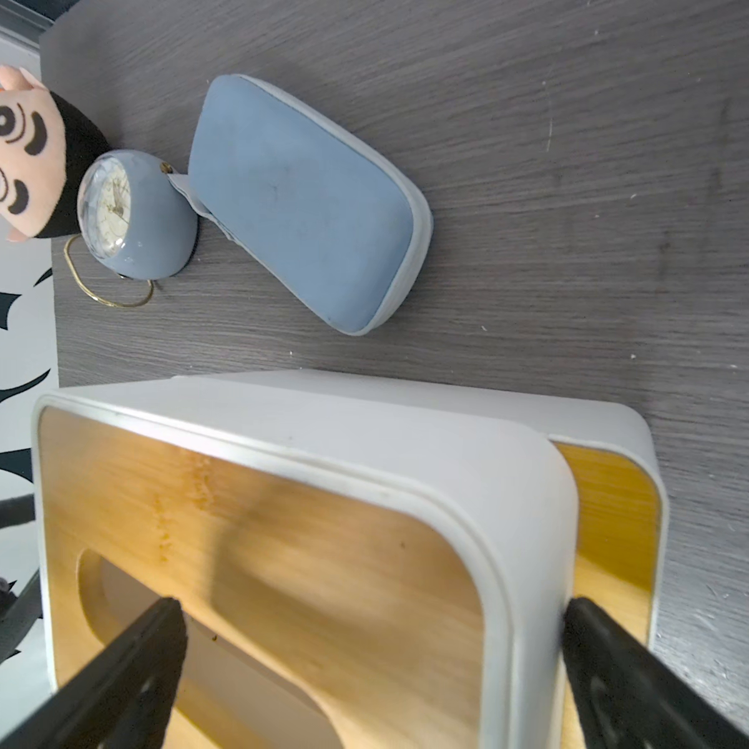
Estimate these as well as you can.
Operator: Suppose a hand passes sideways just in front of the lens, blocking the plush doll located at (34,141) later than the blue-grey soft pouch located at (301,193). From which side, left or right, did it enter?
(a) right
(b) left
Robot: a
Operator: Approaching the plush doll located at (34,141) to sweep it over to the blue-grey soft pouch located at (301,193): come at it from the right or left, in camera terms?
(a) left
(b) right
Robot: a
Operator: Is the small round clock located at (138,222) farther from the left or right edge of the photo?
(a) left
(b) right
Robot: b
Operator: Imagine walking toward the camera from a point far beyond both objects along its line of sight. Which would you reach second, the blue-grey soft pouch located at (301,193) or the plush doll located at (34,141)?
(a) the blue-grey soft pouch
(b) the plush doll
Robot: a
